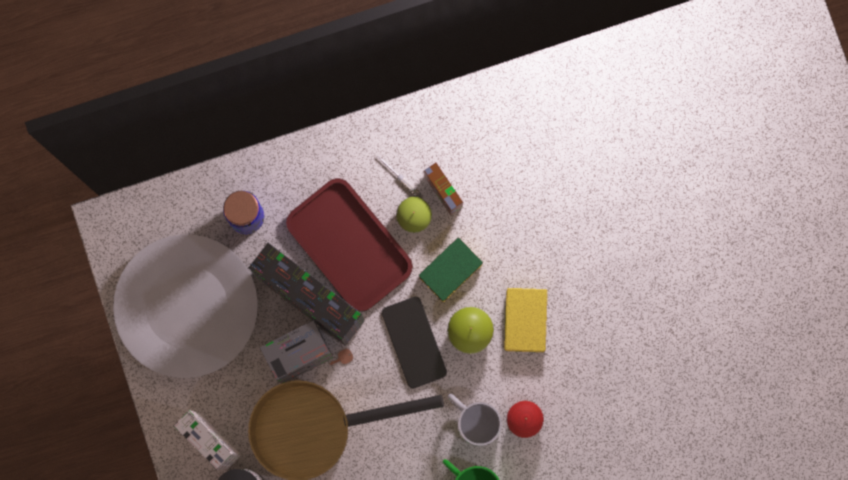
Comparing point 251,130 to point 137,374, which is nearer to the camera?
point 137,374

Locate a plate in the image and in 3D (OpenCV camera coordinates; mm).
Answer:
(185, 306), at (-418, 116, 3866)

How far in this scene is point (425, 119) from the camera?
12.819 ft

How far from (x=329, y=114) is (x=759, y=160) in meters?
0.981

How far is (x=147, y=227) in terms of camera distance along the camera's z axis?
12.748ft

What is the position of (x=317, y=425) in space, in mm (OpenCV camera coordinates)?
(-185, 323, 3844)

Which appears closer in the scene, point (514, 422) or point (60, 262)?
point (514, 422)

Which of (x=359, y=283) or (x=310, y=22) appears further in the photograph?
(x=310, y=22)

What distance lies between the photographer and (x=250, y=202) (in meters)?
3.760

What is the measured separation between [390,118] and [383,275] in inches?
11.00

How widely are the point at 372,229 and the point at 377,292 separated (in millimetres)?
111

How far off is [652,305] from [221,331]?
0.756 meters

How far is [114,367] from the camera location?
469.9cm

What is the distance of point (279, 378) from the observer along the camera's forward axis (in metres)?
3.689

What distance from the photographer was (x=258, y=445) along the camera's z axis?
3.840 meters

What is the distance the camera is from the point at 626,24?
392.6cm

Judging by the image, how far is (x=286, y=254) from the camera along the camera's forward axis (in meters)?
3.881

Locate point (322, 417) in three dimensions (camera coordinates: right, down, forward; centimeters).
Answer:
(-17.7, 30.9, 384.6)
